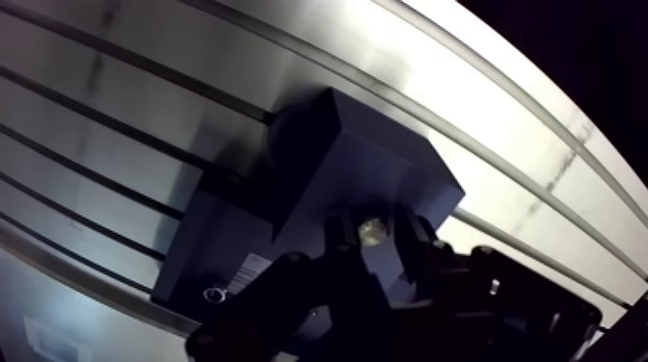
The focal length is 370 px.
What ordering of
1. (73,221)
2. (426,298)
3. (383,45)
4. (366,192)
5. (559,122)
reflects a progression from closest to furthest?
(426,298) → (366,192) → (383,45) → (559,122) → (73,221)

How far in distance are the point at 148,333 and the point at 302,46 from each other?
30.2 centimetres

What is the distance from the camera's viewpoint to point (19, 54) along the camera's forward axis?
0.645 ft

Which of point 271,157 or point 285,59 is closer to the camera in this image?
point 285,59

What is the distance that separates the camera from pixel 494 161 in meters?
0.252

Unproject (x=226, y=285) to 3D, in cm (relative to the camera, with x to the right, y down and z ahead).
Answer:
(-6.9, 8.3, 29.2)

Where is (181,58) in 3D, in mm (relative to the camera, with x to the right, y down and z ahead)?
(-79, -78, 209)

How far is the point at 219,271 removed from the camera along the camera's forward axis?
28.5 cm

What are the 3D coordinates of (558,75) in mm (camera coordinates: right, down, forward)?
(179, -79, 214)

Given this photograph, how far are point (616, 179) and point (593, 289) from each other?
0.541 ft

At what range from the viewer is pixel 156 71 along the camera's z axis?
217mm

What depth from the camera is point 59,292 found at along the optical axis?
29.9cm

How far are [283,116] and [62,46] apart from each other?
0.164 meters

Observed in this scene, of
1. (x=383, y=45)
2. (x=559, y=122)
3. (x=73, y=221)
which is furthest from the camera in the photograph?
(x=73, y=221)

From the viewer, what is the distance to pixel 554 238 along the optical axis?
285mm

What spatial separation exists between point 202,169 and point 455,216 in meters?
0.193

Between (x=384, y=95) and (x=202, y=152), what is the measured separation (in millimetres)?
125

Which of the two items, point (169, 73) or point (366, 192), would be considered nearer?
point (366, 192)

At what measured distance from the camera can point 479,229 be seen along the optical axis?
0.282 m

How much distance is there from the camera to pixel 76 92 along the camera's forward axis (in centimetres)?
21.5

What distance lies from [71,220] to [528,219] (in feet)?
1.281

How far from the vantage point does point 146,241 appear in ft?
0.917

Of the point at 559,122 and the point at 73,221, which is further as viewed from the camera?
the point at 73,221
